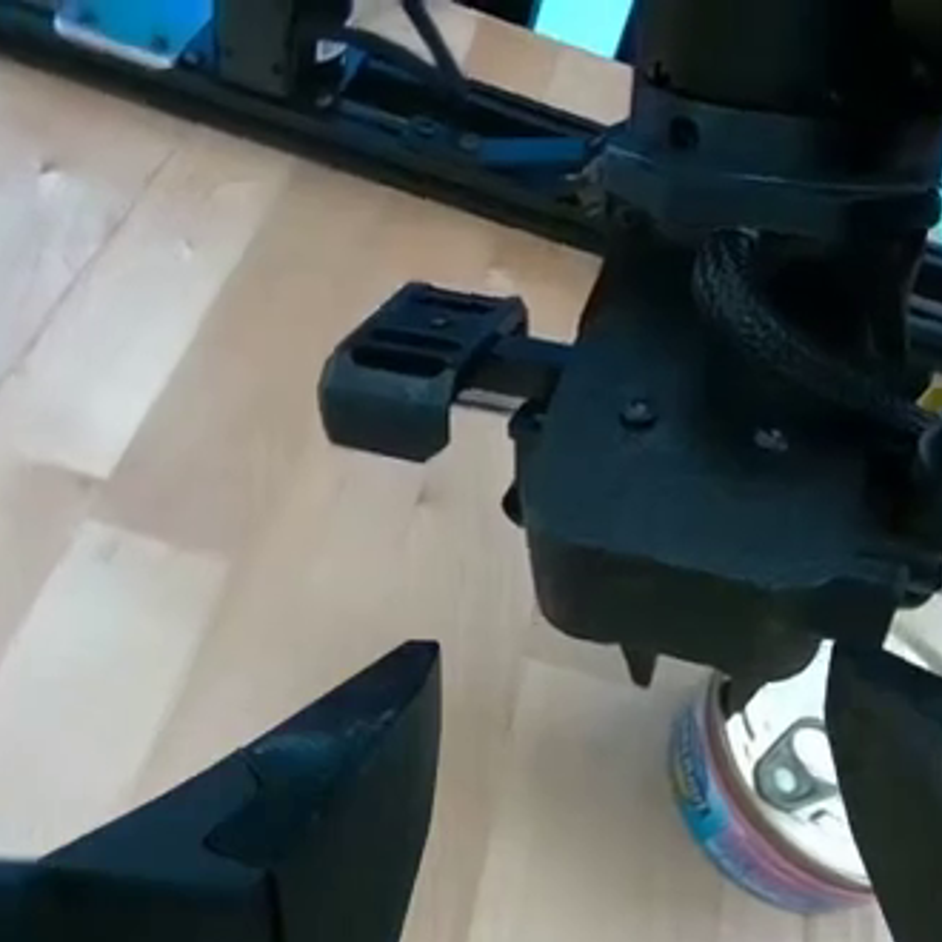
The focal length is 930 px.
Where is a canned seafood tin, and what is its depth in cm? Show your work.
Position in the image: (755, 775)
Edges: (748, 700), (783, 905)
Size in pixels = √((783 - 748)² + (905 - 700)²) = 208 px
True size ≈ 5.7 cm
Distance = focal length · true size / size in pixels = 930 · 5.7 / 208 = 25.5 cm
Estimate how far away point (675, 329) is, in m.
0.154
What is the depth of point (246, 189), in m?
0.370
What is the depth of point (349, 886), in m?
0.073
